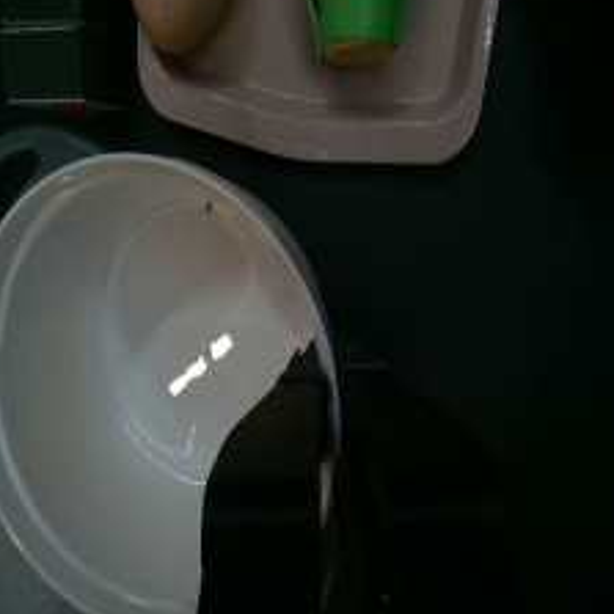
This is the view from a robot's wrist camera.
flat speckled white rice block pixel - no flat speckled white rice block in view
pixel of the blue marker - no blue marker in this image
